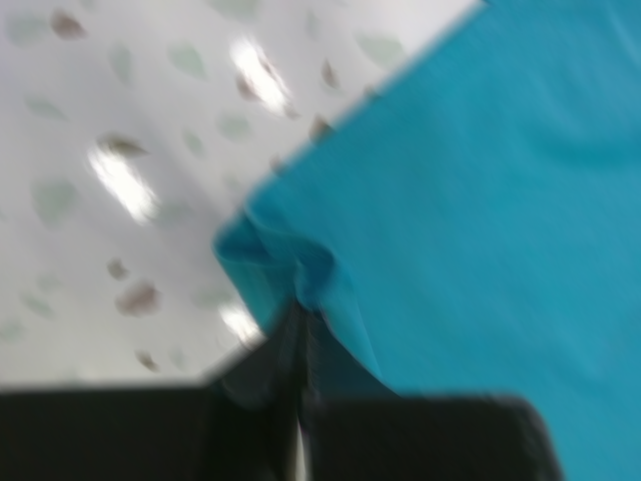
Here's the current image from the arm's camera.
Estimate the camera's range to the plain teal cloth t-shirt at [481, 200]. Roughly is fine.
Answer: 212mm.
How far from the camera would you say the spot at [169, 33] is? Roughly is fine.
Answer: 168mm.
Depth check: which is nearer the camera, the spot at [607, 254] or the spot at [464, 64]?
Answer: The spot at [464, 64].
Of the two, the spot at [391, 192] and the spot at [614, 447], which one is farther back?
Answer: The spot at [614, 447].
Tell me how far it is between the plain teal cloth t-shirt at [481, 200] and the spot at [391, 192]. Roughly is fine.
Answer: 52mm.
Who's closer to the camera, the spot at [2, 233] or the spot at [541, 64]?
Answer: The spot at [2, 233].
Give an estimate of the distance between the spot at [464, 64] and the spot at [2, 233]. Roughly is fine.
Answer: 232mm.
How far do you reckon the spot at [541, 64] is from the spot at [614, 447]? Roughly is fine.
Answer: 261mm.
